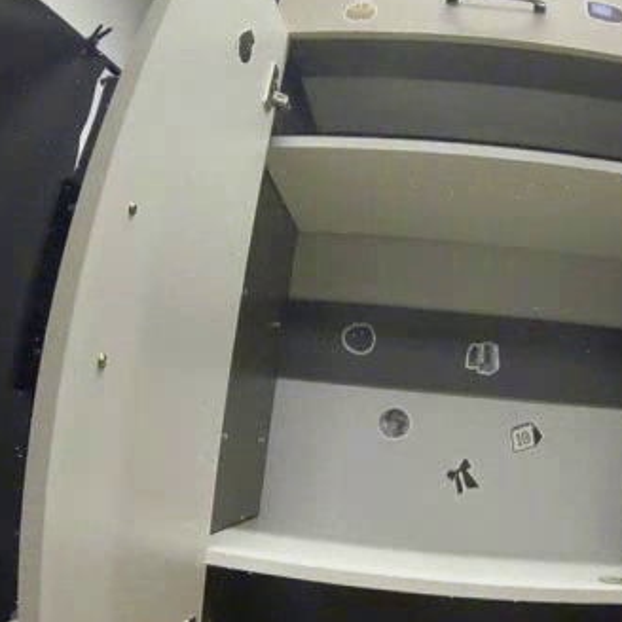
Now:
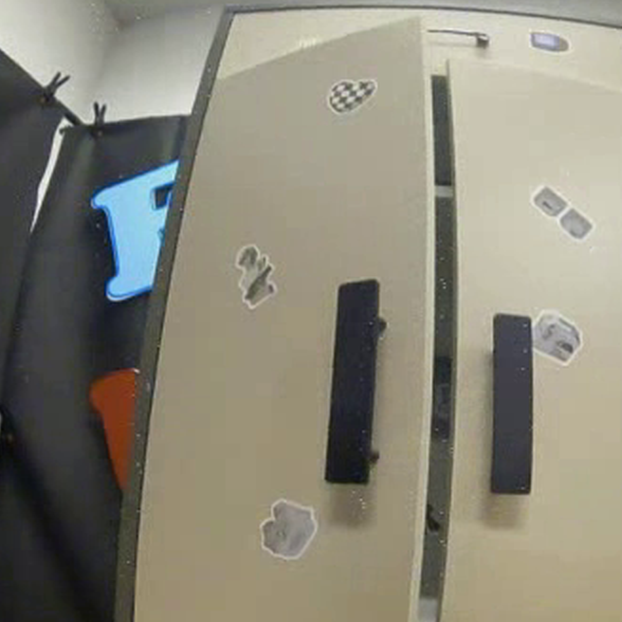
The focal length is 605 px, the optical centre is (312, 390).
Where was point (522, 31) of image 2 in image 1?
[579, 0]
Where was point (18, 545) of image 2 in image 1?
hidden
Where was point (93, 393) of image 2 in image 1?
hidden
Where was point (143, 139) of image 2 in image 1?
hidden
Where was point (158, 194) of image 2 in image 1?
hidden
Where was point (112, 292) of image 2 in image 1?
hidden
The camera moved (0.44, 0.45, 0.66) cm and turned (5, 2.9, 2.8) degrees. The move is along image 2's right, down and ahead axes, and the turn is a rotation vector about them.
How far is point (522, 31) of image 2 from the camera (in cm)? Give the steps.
Same point in image 1: (579, 0)
Lens distortion: too large to triangulate
Depth ≈ 55.6 cm
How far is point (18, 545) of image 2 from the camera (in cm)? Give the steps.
Same point in image 1: hidden, so can't triangulate
Depth ≈ 101.6 cm
